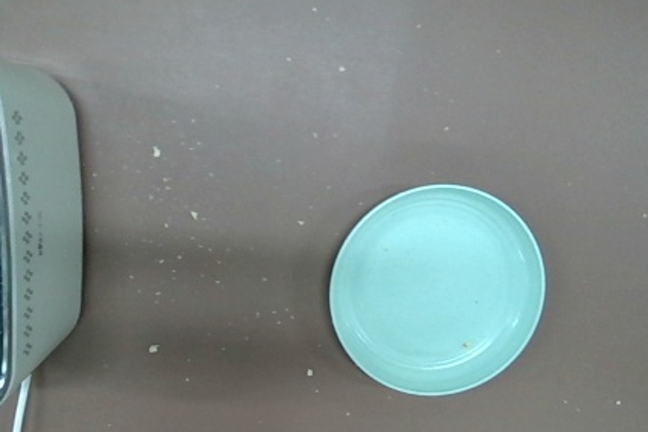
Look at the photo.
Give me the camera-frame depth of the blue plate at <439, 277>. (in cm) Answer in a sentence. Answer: The range from the camera to the blue plate at <439, 277> is 55.3 centimeters.
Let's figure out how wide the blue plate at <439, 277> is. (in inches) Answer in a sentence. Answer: The estimated width of the blue plate at <439, 277> is 7.9 inches.
